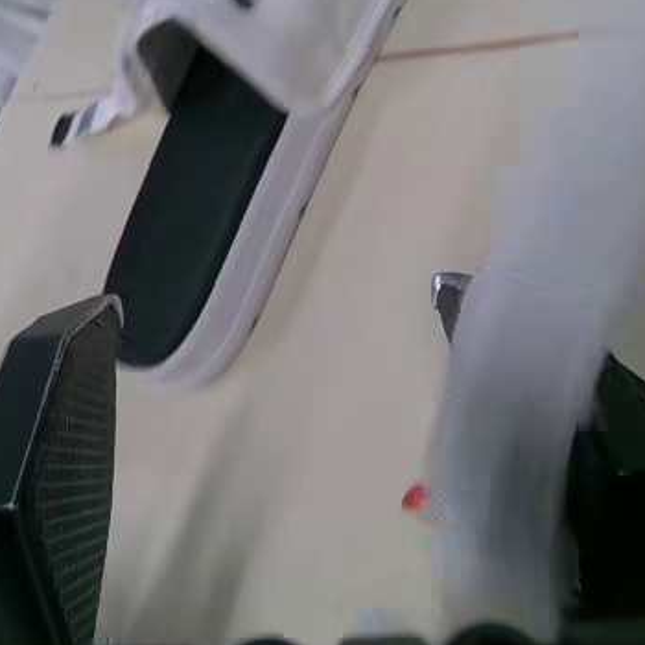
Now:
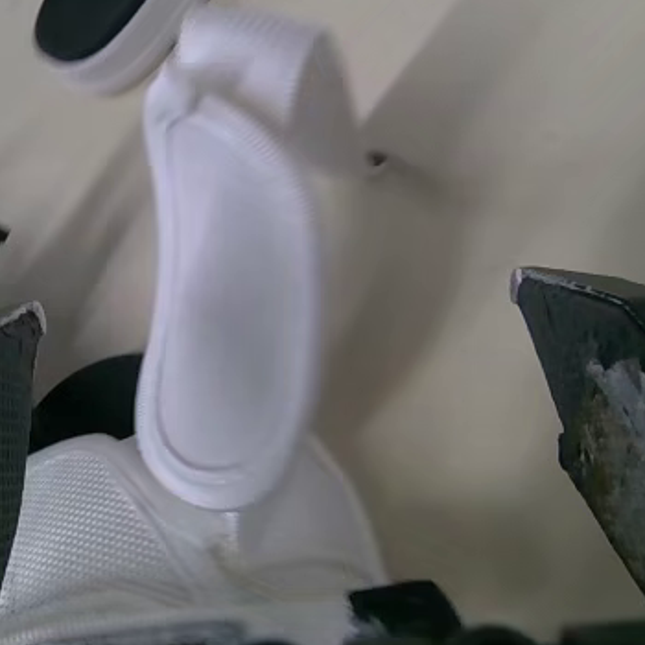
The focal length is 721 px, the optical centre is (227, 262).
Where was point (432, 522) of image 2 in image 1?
out of view
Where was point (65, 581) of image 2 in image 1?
out of view
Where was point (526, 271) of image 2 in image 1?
on the gripper
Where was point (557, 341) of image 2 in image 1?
on the gripper
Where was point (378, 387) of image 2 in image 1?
out of view
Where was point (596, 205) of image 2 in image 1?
out of view
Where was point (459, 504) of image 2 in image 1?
out of view
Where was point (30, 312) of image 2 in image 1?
on the gripper
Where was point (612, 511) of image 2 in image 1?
on the gripper
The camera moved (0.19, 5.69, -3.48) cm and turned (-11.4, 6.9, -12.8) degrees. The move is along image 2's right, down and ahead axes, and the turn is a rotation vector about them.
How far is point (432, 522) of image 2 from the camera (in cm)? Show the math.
Match in image 1: out of view, so can't triangulate
Depth ≈ 15.3 cm
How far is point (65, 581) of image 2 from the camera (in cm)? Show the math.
Match in image 1: out of view, so can't triangulate
Depth ≈ 14.9 cm
